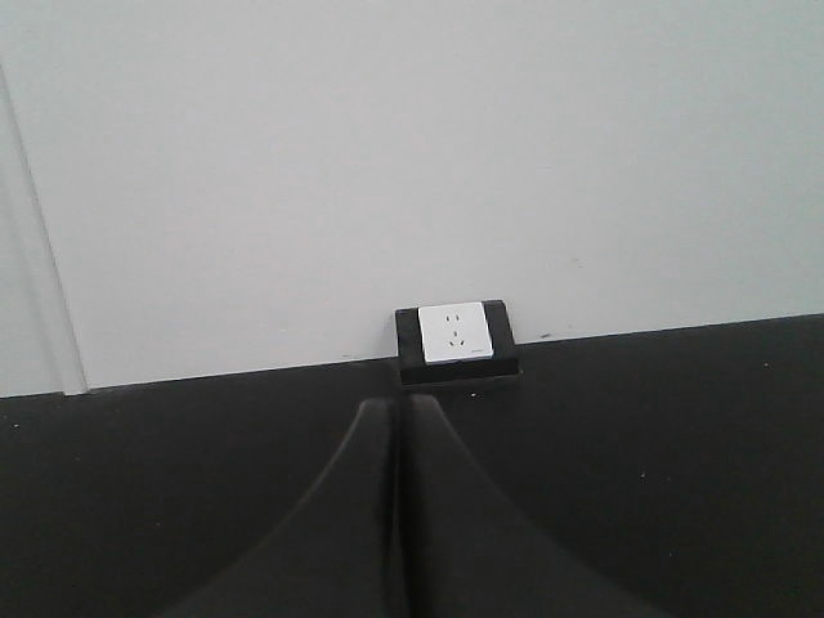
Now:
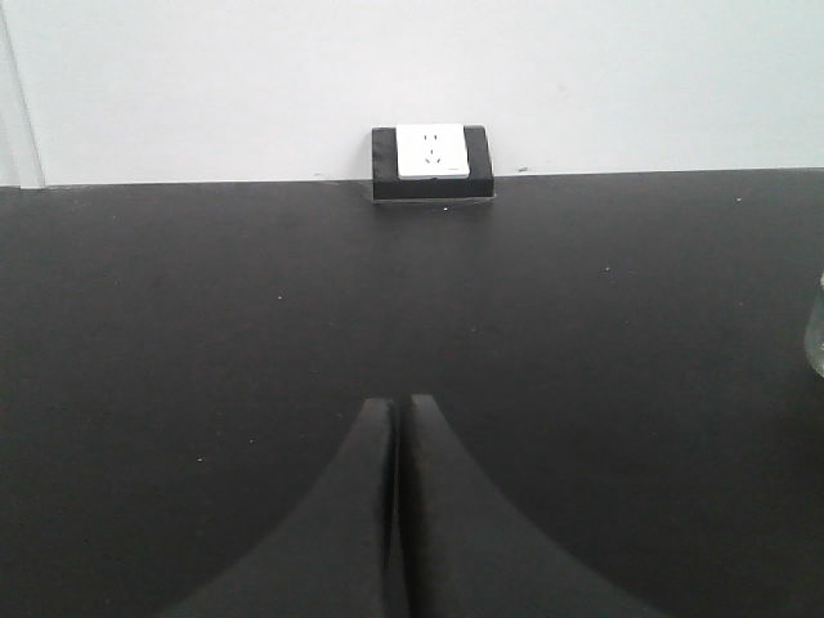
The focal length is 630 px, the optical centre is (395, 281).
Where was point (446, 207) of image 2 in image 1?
[473, 392]
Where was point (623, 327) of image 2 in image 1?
[667, 561]
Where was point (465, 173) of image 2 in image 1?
[489, 353]
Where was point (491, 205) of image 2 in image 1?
[518, 383]
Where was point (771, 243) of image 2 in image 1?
[805, 424]
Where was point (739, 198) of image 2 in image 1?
[766, 361]
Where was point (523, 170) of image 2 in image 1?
[546, 336]
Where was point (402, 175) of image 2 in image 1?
[428, 361]
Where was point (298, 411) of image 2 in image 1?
out of view
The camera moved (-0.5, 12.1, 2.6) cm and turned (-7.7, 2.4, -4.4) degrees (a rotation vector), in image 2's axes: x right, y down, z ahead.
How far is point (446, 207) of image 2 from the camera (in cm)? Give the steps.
Match in image 1: (473, 392)
Lens distortion: small
Without the rotation = (473, 392) rotated by (7.7, -2.4, 4.4) degrees = (440, 311)
Disparity in y = 311 - 207 = 104 px
Pixels from centre = 311 - 281 = 30 px
Depth = (focal length · move down - pixels from centre · move ahead) / disparity = (630 · 12.1 - 30 · 2.6) / 104 = (7623 - 78) / 104 = 7545 / 104 = 72.5 cm
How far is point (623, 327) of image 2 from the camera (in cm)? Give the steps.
Match in image 1: (667, 561)
Lens distortion: small
Without the rotation = (667, 561) rotated by (7.7, -2.4, 4.4) degrees = (606, 479)
Disparity in y = 479 - 327 = 152 px
Pixels from centre = 479 - 281 = 198 px
Depth = (focal length · move down - pixels from centre · move ahead) / disparity = (630 · 12.1 - 198 · 2.6) / 152 = (7623 - 514.8) / 152 = 7108.2 / 152 = 46.8 cm
